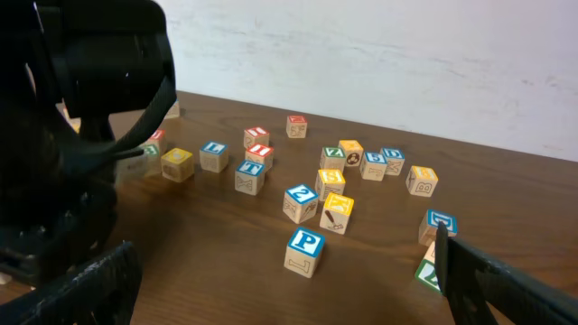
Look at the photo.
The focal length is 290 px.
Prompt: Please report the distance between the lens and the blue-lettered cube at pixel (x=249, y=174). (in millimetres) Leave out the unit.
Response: 360

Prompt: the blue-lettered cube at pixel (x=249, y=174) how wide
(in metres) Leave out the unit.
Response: 0.038

